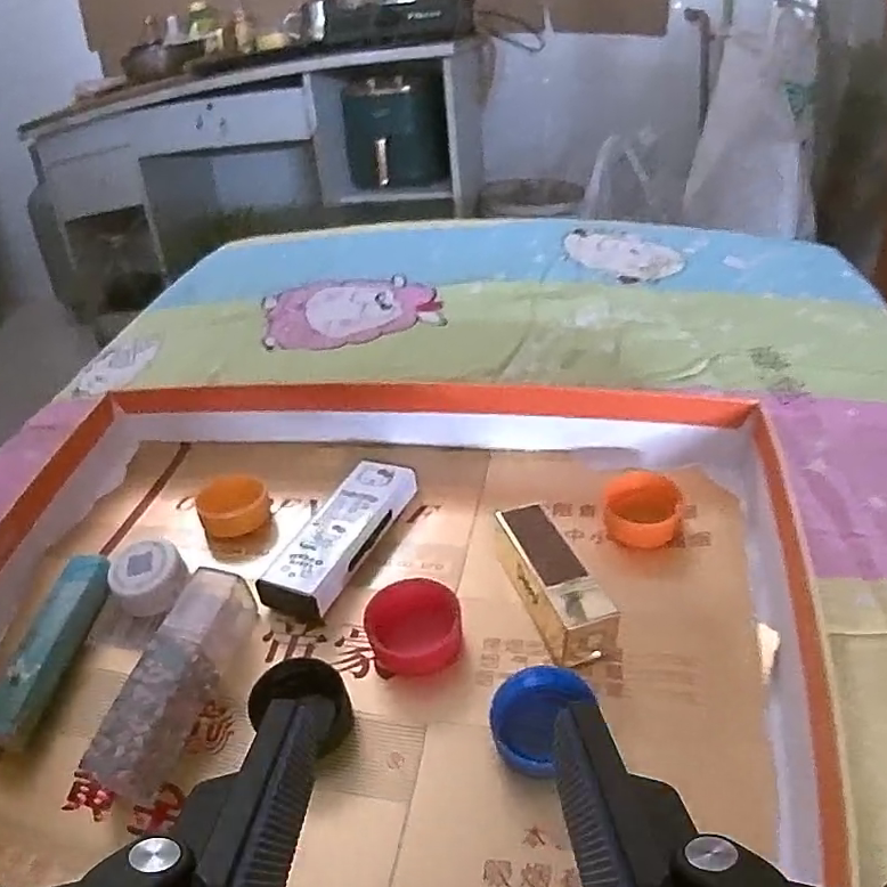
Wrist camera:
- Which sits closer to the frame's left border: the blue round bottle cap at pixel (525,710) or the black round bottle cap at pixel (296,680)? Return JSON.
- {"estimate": "the black round bottle cap"}
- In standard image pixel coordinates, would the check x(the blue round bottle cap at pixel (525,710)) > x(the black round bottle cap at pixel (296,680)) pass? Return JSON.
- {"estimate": "yes"}
